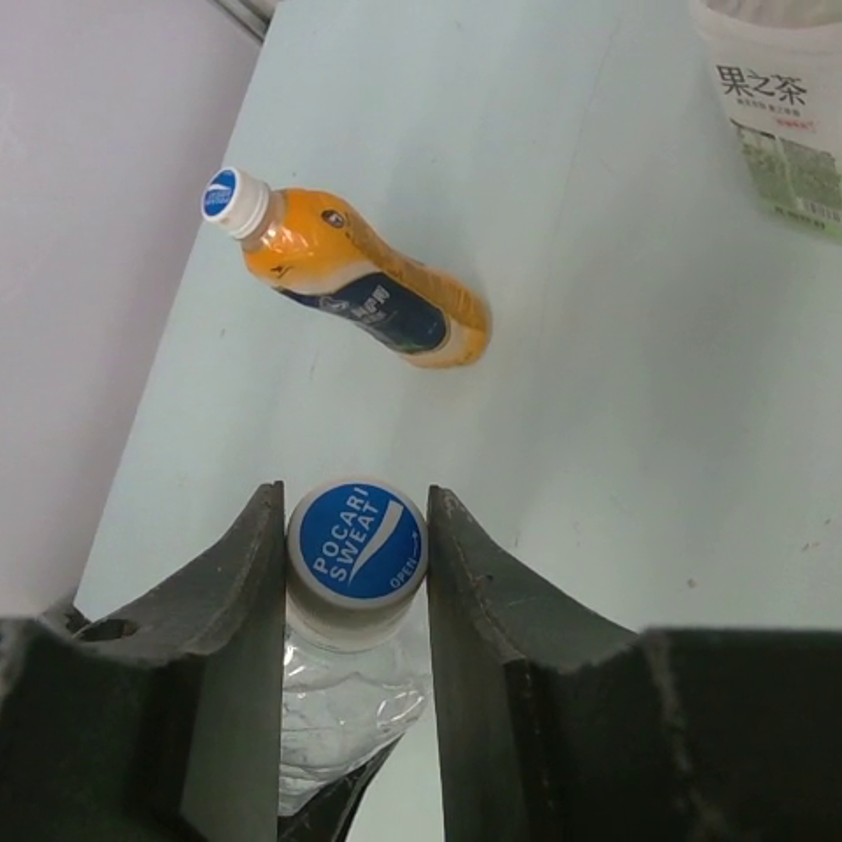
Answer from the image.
[request] Which item needs a wide doorway for the arm to carry it through, the orange bottle @ (x=307, y=241) or the blue-topped white cap @ (x=237, y=200)? Format: JSON
[reply] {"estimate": "the orange bottle"}
[request] Would the claim that the blue-topped white cap @ (x=237, y=200) is smaller than the orange bottle @ (x=307, y=241) be incorrect for the real objects? Format: JSON
[reply] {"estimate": "no"}
